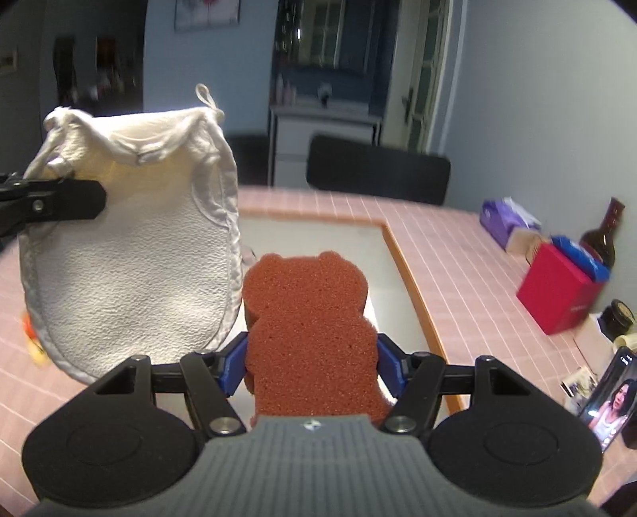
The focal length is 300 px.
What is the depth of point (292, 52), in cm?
184.2
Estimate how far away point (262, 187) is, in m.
0.74
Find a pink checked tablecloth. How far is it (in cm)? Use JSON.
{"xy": [470, 255], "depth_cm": 55.5}
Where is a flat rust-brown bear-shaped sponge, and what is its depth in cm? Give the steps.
Pixel: (309, 318)
Edges: (248, 340), (376, 336)
Apparent span = √((376 − 248)² + (340 − 336)²) = 128 px
True span ≈ 6.0 cm
Depth = focal length × true span ÷ apparent span = 300 × 6.0 ÷ 128 = 14.1 cm
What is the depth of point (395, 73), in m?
1.54
